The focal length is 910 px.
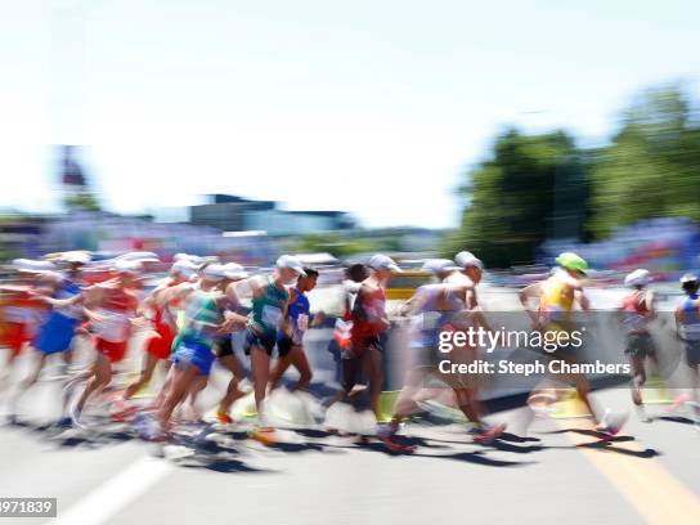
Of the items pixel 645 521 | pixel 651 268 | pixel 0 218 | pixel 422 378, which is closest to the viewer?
pixel 645 521

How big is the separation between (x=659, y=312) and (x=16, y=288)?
8.07 metres

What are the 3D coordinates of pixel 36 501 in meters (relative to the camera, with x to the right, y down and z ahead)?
(-2.26, 1.72, 6.59)

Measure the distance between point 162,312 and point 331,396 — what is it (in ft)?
6.69

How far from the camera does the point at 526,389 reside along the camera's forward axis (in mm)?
10205

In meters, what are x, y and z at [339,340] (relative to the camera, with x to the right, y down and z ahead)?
(-0.12, 0.83, 9.74)

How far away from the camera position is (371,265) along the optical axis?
922 centimetres

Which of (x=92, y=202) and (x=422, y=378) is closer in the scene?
(x=422, y=378)

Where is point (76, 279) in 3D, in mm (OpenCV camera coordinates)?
(-3493, 222, 11674)

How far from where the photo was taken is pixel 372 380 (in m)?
9.23

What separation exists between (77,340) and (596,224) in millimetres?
57932

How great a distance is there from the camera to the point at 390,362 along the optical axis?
10.1 meters

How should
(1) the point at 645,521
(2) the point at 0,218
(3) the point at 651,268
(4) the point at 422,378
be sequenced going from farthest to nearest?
(2) the point at 0,218, (3) the point at 651,268, (4) the point at 422,378, (1) the point at 645,521

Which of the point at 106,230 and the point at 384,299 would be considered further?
the point at 106,230

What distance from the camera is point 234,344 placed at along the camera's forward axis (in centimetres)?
1083

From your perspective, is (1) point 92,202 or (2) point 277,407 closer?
(2) point 277,407

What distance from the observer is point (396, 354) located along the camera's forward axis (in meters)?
10.1

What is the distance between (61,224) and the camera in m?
36.1

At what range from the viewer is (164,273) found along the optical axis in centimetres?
4947

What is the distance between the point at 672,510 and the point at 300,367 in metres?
4.23

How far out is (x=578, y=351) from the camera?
9056 mm

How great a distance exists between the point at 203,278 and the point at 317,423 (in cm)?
218

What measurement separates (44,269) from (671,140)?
5148 cm
